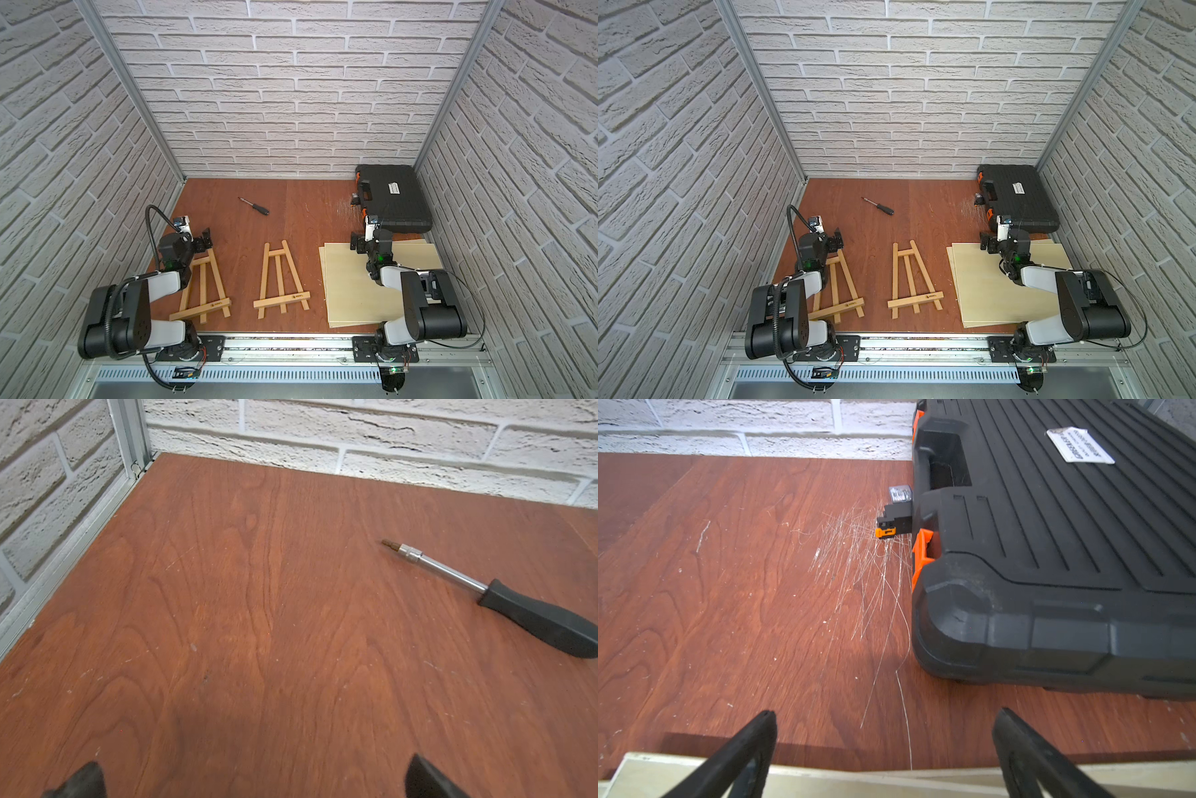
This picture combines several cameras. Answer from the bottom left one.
What's the spacing between the jaw tips and the black-handled screwdriver seen at [538, 621]? [m] Leave out the unit.
0.276
